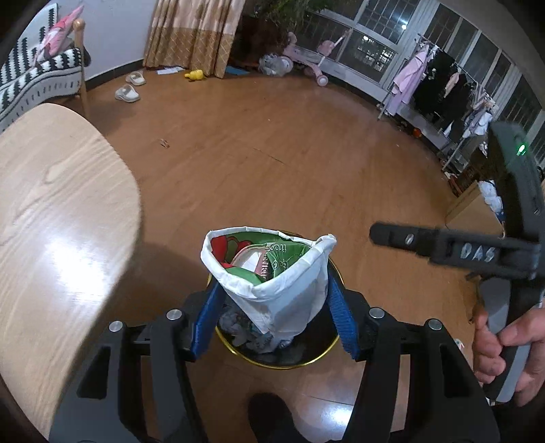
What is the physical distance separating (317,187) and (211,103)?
0.828 meters

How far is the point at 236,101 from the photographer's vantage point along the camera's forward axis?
1.192m

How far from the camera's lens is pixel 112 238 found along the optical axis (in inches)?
4.33

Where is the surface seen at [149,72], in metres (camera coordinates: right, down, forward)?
(-1.089, -1.301, 1.244)

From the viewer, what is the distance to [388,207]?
39.97 inches

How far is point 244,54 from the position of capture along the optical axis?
1618 mm

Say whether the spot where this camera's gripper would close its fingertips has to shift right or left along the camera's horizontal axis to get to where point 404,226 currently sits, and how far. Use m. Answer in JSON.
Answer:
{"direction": "right", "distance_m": 0.097}

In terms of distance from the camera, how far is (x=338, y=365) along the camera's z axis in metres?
0.498

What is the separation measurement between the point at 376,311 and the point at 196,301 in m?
0.074

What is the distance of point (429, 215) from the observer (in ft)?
3.826

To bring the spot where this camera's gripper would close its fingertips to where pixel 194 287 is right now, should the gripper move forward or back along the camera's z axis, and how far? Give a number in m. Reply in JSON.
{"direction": "forward", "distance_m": 0.391}

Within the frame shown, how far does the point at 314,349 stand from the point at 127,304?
47.9cm

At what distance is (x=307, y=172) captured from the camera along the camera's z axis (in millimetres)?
947

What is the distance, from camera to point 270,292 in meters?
0.080

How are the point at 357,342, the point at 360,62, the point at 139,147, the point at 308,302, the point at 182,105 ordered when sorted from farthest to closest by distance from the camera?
the point at 360,62
the point at 182,105
the point at 139,147
the point at 308,302
the point at 357,342

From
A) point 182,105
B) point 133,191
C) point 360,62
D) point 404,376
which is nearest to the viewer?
point 133,191

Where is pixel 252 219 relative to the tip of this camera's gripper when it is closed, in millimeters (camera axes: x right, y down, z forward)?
(-69, -39, 574)

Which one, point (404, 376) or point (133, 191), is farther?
point (404, 376)

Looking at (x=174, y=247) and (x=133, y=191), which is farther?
(x=174, y=247)

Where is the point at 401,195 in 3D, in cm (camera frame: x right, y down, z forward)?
(81.7, -16.5, 115.6)

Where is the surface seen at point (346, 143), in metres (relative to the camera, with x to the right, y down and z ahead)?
(0.489, -0.525, 1.286)

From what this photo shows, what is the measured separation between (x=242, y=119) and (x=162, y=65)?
1.240 m

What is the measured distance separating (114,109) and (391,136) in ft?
7.833

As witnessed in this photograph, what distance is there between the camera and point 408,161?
157.7 centimetres

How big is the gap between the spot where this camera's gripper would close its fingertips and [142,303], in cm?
50.1

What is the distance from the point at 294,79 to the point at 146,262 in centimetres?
224.1

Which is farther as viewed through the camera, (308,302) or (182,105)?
(182,105)
